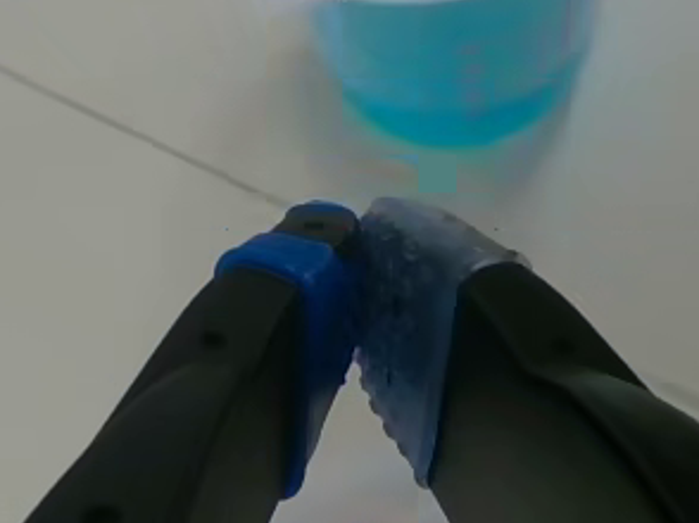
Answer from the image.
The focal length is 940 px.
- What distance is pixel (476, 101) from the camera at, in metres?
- 0.238 metres.
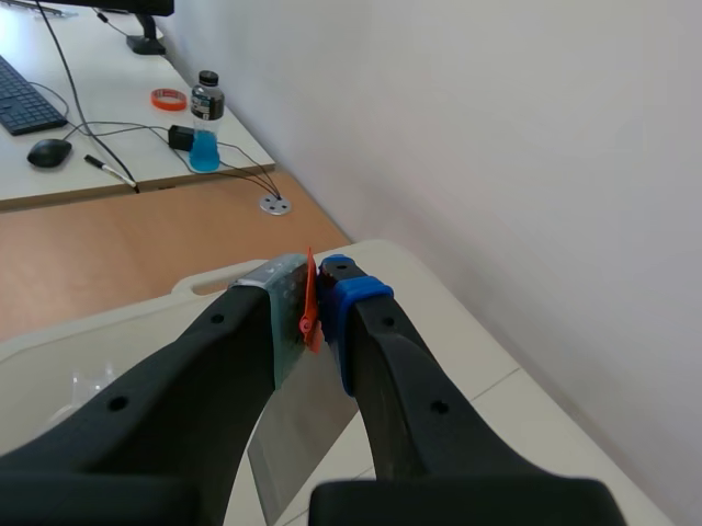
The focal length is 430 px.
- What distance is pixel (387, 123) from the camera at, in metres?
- 0.805 metres.
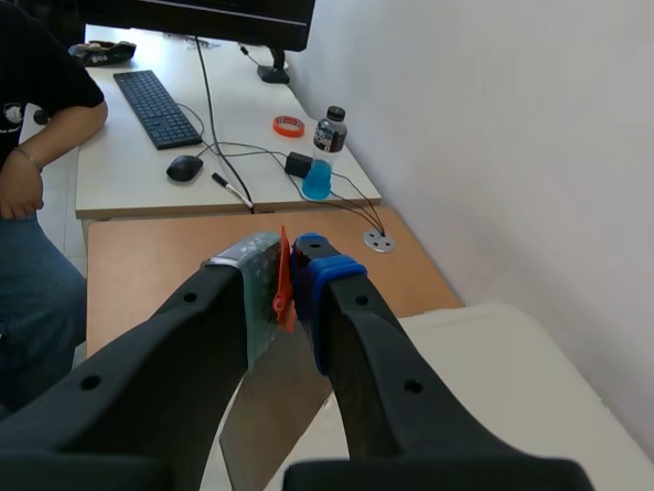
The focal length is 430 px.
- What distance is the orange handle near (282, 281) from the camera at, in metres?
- 0.124 metres.
